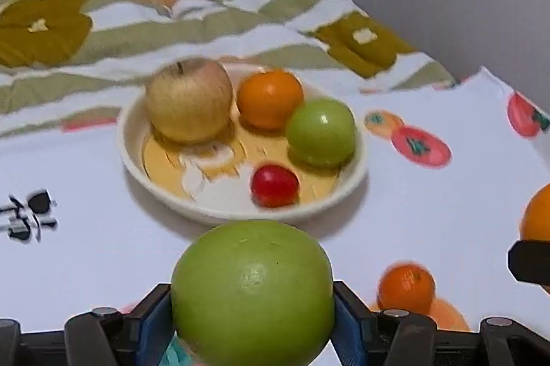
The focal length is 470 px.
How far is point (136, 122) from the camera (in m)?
0.376
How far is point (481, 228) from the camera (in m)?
0.356
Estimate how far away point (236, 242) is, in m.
0.131
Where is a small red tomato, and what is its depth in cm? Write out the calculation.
Location: (274, 183)
Edges: (250, 185), (299, 185)
Span in pixels = 299 − 250 = 49 px
Physical span ≈ 3.5 cm
Depth = focal length × physical span ÷ span in pixels = 470 × 3.5 ÷ 49 = 33.6 cm
